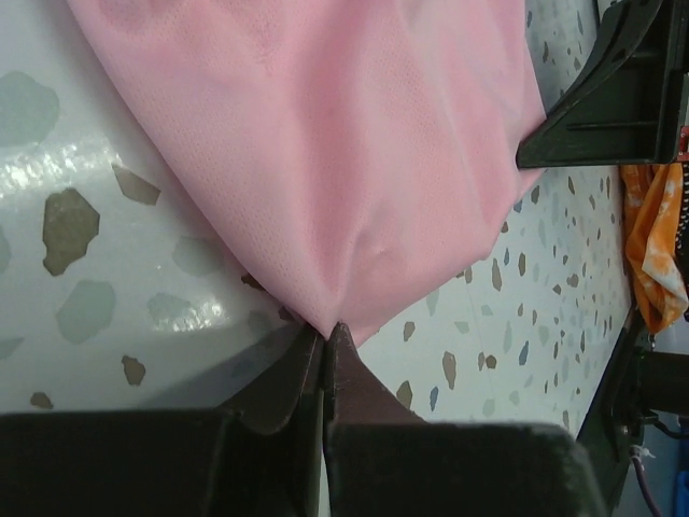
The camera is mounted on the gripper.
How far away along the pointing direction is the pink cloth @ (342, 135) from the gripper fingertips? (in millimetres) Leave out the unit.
47

